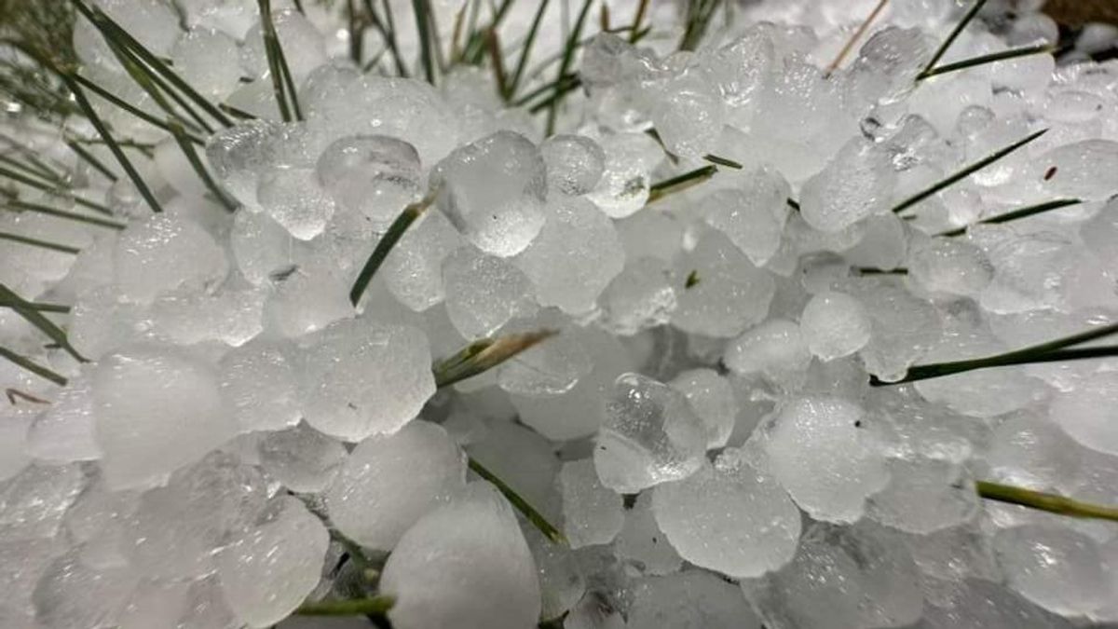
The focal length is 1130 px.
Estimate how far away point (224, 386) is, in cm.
9.6
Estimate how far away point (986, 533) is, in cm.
10.2
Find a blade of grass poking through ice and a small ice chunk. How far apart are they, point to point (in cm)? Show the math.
Blade of grass poking through ice: at (965, 172), depth ≈ 11.3 cm
Small ice chunk: at (729, 518), depth ≈ 9.6 cm
Offset across the image ≈ 4.1 cm
Depth offset = 11.3 - 9.6 = 1.7 cm
Total distance = sqrt(offset across the image^2 + depth offset^2) = sqrt(4.1^2 + 1.7^2) = 4.4 cm
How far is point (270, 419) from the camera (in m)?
0.096
